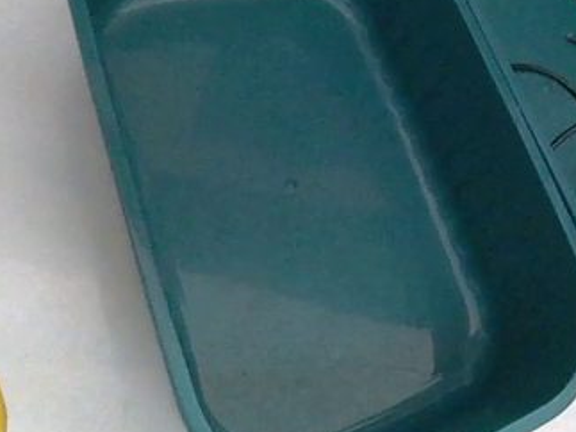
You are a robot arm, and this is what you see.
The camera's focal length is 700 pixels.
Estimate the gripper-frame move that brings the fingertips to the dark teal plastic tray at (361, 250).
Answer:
0.6 centimetres to the right, then 11.1 centimetres down, then 18.8 centimetres forward
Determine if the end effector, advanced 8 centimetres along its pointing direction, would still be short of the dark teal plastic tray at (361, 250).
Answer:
yes
